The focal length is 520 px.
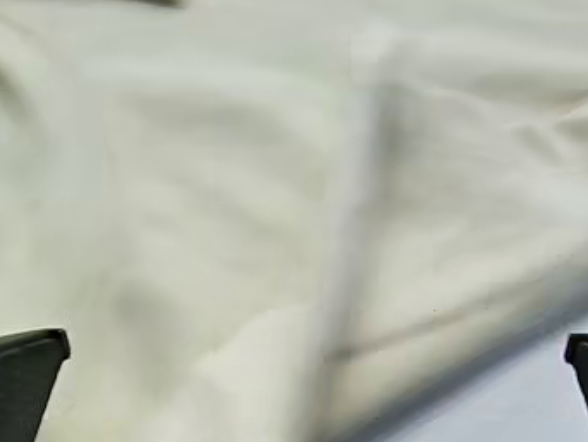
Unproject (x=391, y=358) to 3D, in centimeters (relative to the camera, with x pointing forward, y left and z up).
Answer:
(14.0, -2.7, -3.8)

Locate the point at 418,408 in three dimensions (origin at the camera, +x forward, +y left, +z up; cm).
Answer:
(13.8, -3.5, -5.2)

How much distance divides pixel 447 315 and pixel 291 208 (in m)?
0.059

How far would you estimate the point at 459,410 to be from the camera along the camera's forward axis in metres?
0.138

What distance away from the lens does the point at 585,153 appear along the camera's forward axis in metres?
0.189

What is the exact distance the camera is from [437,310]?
148mm

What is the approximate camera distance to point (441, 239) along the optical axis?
16.5 cm

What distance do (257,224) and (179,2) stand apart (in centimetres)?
10.2

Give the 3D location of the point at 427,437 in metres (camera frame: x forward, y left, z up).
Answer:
(0.133, -0.036, -0.059)

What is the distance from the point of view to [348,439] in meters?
0.132

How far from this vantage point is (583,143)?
7.54 inches

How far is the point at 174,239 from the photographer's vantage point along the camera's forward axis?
16.0 cm

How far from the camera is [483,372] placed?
0.145 meters

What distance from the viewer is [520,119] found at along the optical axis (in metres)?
0.195
